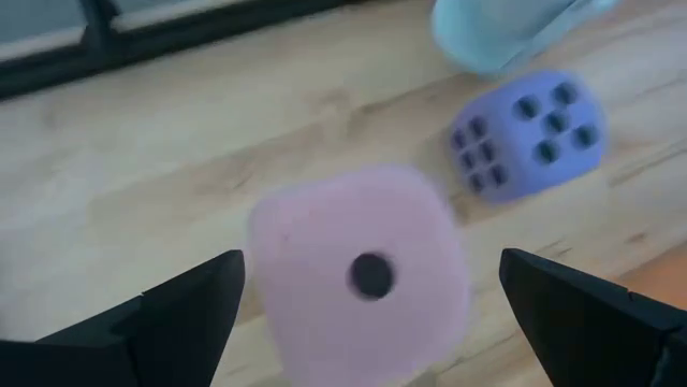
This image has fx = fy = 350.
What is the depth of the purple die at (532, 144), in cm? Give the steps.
Real span ≈ 7.6 cm
Opposite edges: (507, 84), (550, 186)
Span in the image = √((550 − 507)² + (186 − 84)²) = 111 px
Depth = focal length × real span / span in the image = 350 × 7.6 / 111 = 24.0 cm
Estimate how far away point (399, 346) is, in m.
0.123
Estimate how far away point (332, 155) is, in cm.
29.6
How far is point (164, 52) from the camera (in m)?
0.283
